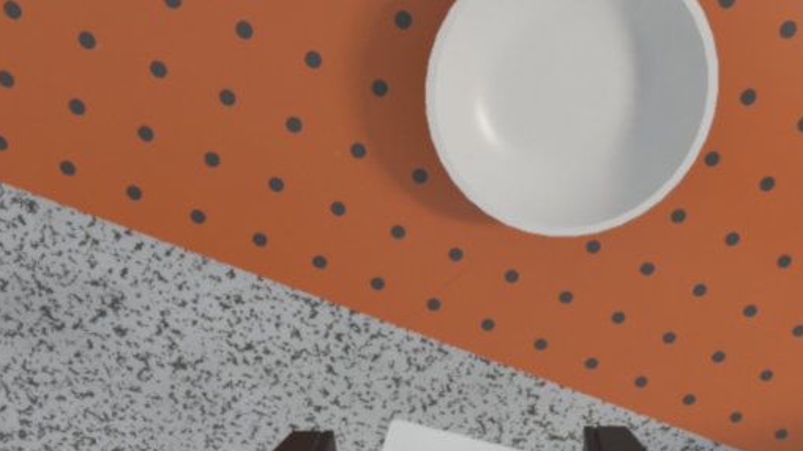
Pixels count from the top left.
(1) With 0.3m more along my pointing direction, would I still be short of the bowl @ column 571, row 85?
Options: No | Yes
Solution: No
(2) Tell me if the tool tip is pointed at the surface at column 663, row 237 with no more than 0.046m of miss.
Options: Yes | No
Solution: No
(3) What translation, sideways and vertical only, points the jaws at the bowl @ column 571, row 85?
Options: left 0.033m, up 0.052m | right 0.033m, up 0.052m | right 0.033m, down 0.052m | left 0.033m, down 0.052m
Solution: right 0.033m, up 0.052m
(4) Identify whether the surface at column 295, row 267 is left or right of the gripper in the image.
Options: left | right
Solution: left
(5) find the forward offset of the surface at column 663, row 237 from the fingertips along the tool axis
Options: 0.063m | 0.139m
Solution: 0.139m
